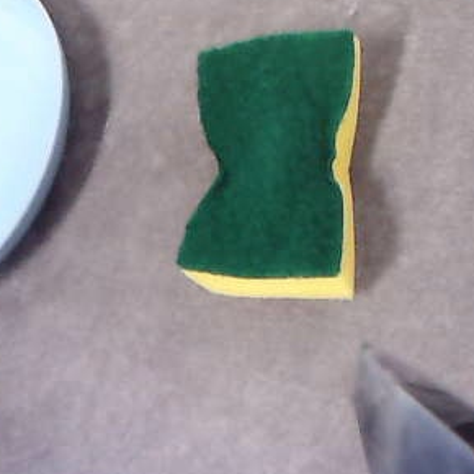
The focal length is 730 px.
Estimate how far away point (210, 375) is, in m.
0.308
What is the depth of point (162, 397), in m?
0.315
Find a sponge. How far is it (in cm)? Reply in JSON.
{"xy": [268, 232], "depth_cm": 27.6}
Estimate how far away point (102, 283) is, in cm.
34.7
